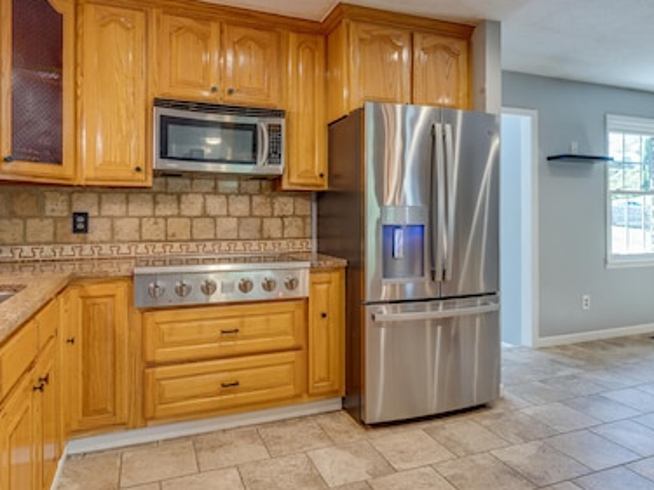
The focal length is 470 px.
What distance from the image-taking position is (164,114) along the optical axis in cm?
260

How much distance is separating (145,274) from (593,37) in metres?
3.30

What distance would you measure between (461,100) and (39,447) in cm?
283

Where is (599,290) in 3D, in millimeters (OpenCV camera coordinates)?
(2588, 422, 4430)

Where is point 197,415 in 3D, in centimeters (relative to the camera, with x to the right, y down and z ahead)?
(-68, 91, 257)

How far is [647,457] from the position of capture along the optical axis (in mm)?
2328

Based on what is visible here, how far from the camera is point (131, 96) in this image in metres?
2.60

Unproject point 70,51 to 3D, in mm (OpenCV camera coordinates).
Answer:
(-1341, -1021, 2460)

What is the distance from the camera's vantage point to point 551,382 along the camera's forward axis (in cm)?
335

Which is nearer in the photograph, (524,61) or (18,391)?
(18,391)

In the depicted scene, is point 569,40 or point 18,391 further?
point 569,40

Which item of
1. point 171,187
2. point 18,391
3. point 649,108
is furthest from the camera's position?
point 649,108

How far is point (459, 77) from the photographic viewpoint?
118 inches

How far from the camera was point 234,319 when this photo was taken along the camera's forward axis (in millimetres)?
2590

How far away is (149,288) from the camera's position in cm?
240

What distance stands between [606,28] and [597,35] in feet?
0.41

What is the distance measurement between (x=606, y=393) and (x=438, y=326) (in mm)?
1389

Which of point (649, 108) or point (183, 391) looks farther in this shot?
point (649, 108)

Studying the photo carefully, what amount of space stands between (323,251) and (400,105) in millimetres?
1098

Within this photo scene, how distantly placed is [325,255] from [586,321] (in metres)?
2.86

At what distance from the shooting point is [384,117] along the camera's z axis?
2.54 m

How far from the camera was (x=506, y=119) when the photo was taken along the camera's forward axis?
4.28m

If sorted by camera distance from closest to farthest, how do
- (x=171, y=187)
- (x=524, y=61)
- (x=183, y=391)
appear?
1. (x=183, y=391)
2. (x=171, y=187)
3. (x=524, y=61)
